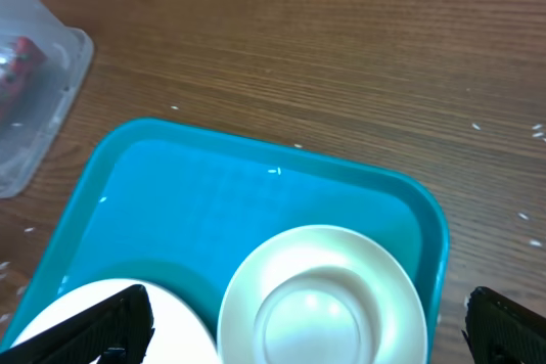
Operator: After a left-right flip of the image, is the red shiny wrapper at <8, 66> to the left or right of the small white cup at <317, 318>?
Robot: right
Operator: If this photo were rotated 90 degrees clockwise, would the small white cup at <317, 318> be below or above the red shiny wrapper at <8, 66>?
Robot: below
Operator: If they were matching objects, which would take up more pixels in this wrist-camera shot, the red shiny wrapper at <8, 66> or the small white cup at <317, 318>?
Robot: the small white cup
